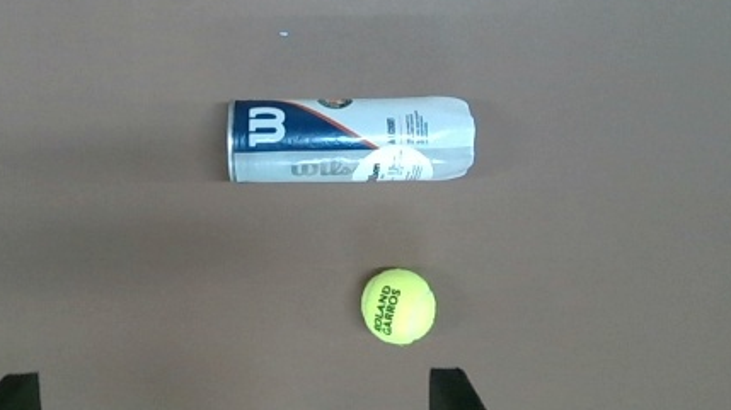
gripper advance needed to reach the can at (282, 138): 0.40m
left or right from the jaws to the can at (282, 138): right
